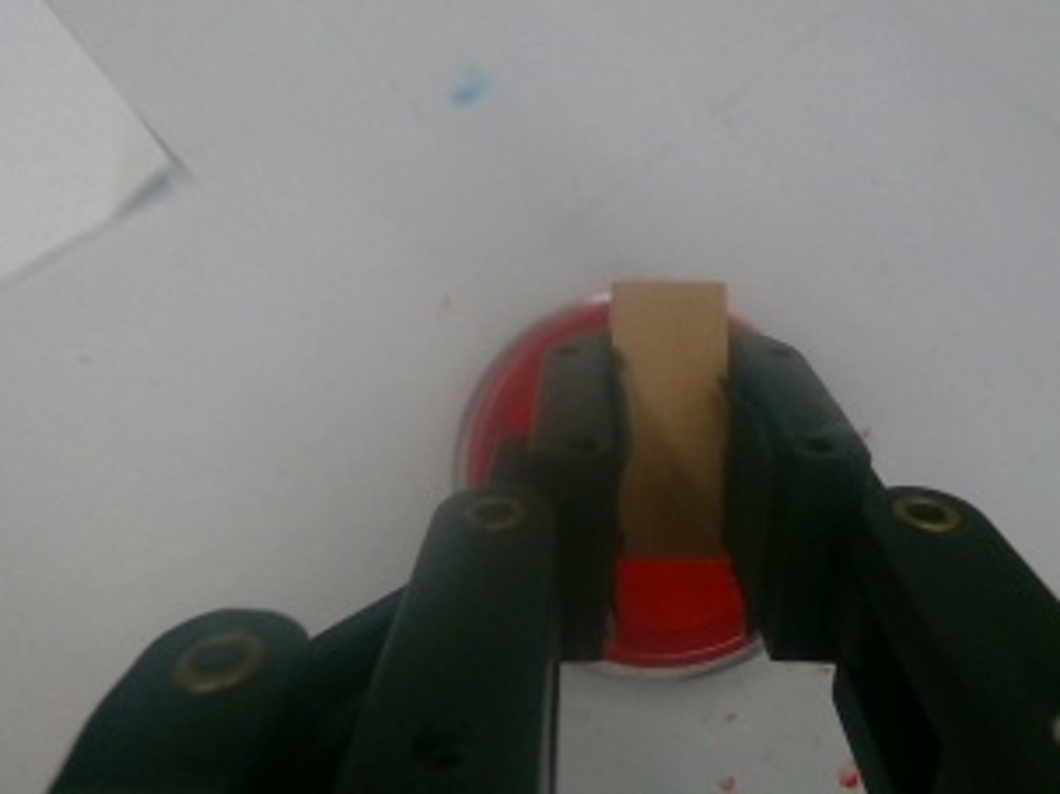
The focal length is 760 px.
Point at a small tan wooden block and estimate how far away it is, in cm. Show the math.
Location: (669, 316)
Edges: (668, 285), (668, 554)
Size in the image = 554 - 285 = 269 px
Real size ≈ 3.5 cm
Distance = focal length × real size / size in the image = 760 × 3.5 / 269 = 9.9 cm
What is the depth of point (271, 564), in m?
0.153
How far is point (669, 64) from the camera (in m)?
0.206
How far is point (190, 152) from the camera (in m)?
0.180
